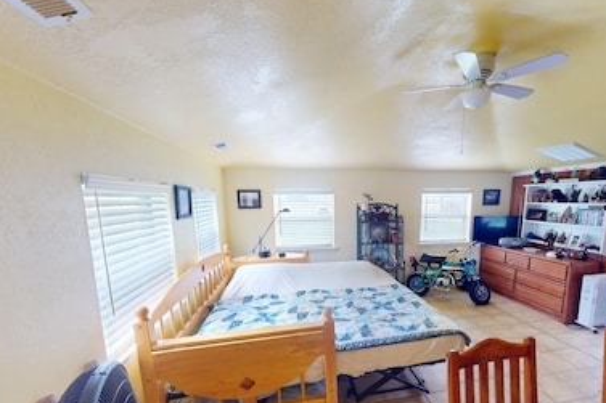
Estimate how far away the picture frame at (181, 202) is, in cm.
273.9
